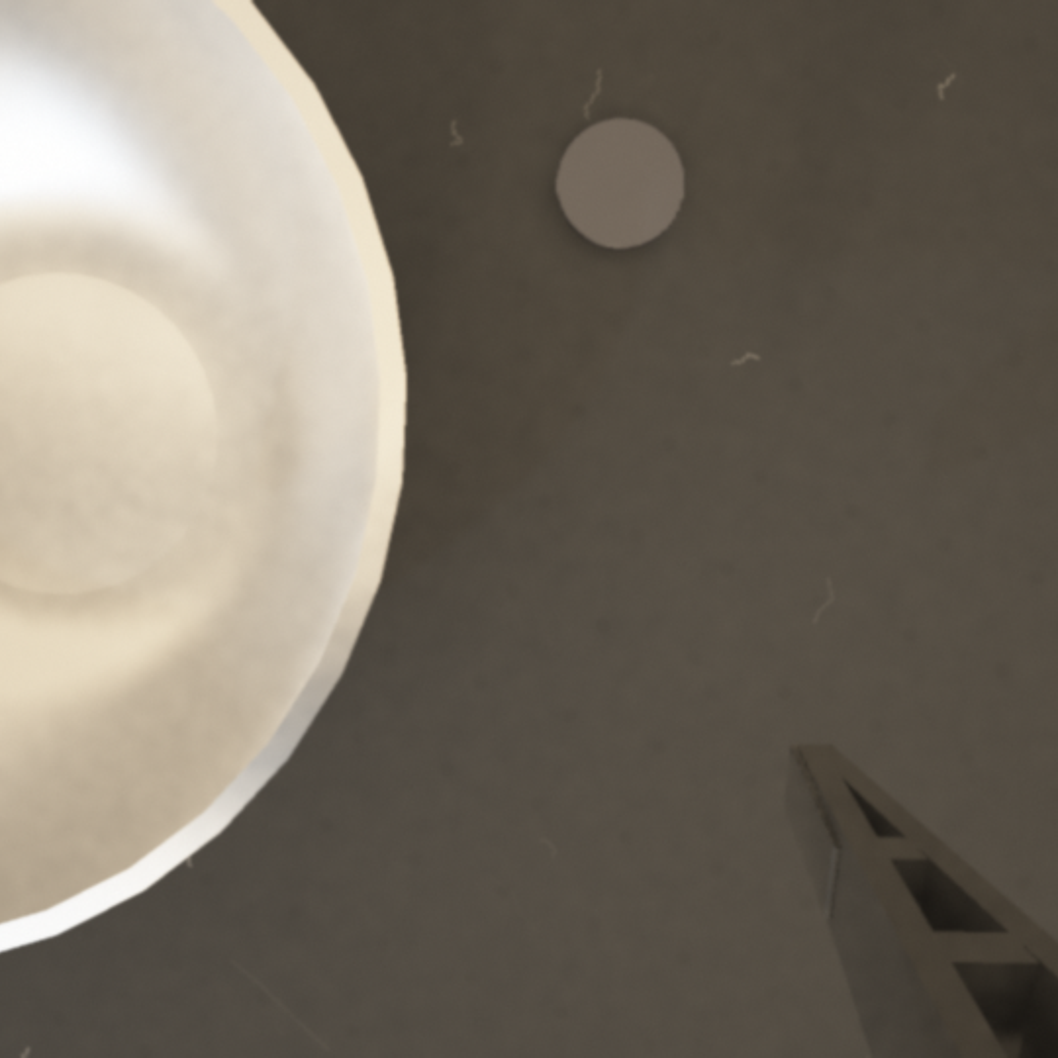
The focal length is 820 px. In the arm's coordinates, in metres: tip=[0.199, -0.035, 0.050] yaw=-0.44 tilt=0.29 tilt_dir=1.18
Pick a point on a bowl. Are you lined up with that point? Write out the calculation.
Bowl: at (104, 443)
Where the gripper would land: (431, 683)
Offset right in the image ≈ -0.056 m
Offset up in the image ≈ 0.042 m
Image right, in the arm's axes = (cos(yaw), sin(yaw)) = (cos(-0.44), sin(-0.44)) = (0.905, -0.426)
Image up, in the arm's axes = (-sin(yaw), cos(yaw)) = (0.426, 0.905)
Move = offset right × image right + offset up × image up = -0.056 × (0.905, -0.426) + 0.042 × (0.426, 0.905) = (-0.033, 0.062) m
Target = tip + move = (0.199, -0.035) + (-0.033, 0.062) = (0.166, 0.027) m
Distance to move = √((-0.033)² + 0.062²) = 0.070 m
Lined up (within 0.02 m)? 0.070 ≥ 0.02, so no
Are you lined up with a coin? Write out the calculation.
Coin: at (620, 185)
Where the gripper would land: (431, 683)
Offset right in the image ≈ 0.031 m
Offset up in the image ≈ 0.086 m
Image right, in the arm's axes = (cos(yaw), sin(yaw)) = (cos(-0.44), sin(-0.44)) = (0.905, -0.426)
Image up, in the arm's axes = (-sin(yaw), cos(yaw)) = (0.426, 0.905)
Move = offset right × image right + offset up × image up = 0.031 × (0.905, -0.426) + 0.086 × (0.426, 0.905) = (0.065, 0.065) m
Target = tip + move = (0.199, -0.035) + (0.065, 0.065) = (0.264, 0.030) m
Distance to move = √(0.065² + 0.065²) = 0.092 m
Lined up (within 0.02 m)? 0.092 ≥ 0.02, so no
